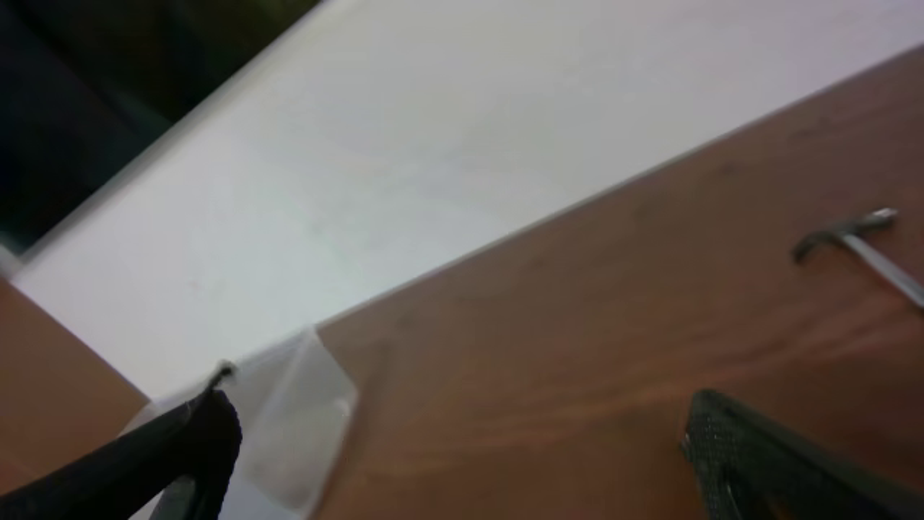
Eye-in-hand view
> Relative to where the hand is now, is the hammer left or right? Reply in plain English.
The hammer lies to the gripper's right.
